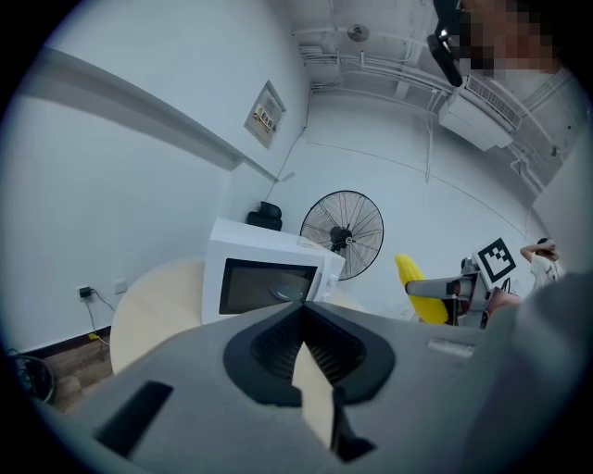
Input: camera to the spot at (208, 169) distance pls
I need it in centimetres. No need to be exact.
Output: About 94 cm.
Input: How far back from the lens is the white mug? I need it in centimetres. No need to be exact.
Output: No white mug in view.
